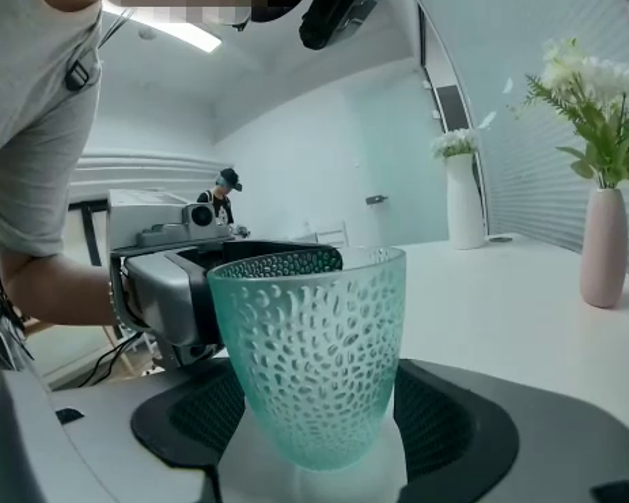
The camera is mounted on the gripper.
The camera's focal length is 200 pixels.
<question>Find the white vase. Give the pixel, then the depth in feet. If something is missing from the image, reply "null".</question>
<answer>(469, 201), 1.4 feet</answer>
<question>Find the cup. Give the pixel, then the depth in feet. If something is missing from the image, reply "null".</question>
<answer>(319, 358), 0.2 feet</answer>
